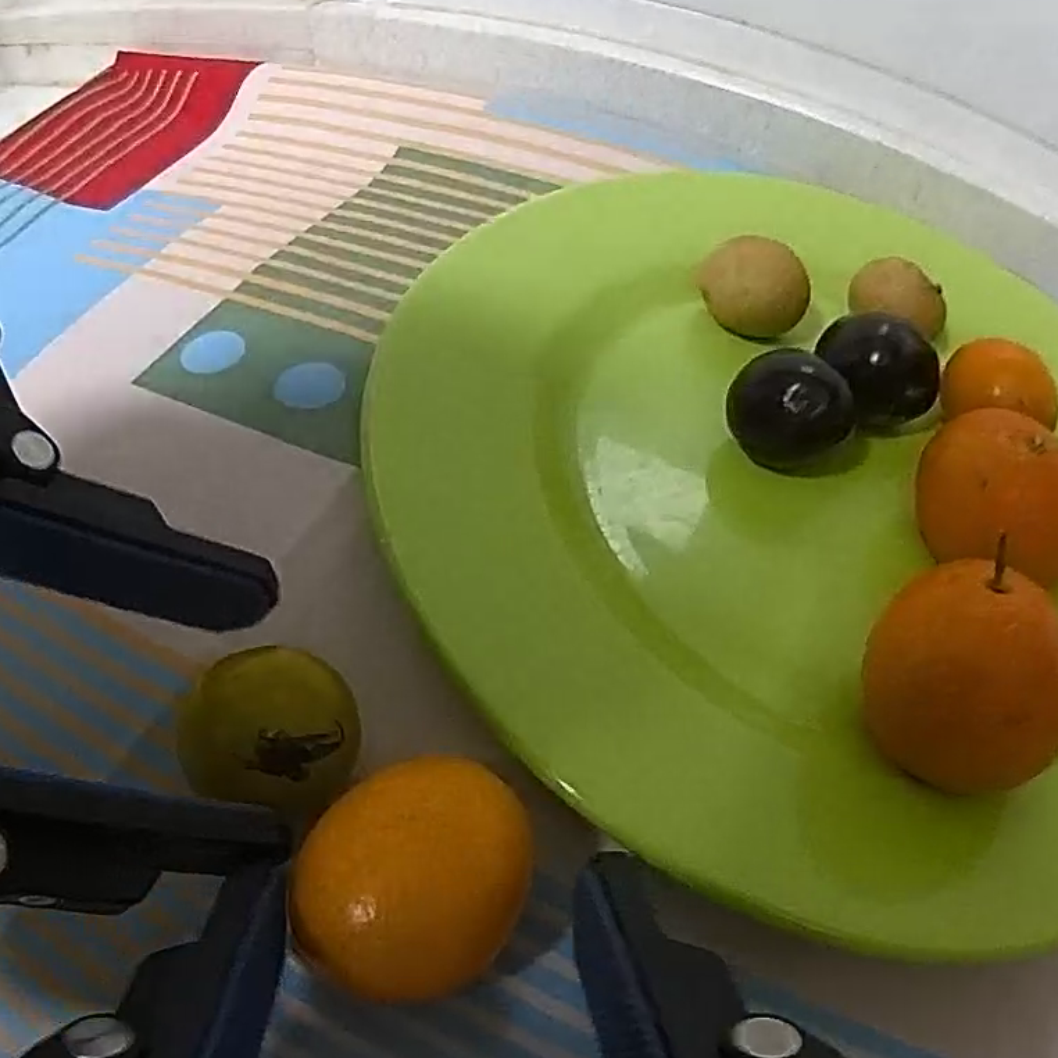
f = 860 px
Operator: From the viewpoint of the camera, is the orange fruit @ column 413, row 878 to the right or left of the lime-green plate @ column 651, row 608?
Robot: left
Operator: To head to the lime-green plate @ column 651, row 608, should the orange fruit @ column 413, row 878 move down or up in the image?
Robot: up
Operator: Estimate the width of the orange fruit @ column 413, row 878: is it below 7 centimetres?
Robot: yes
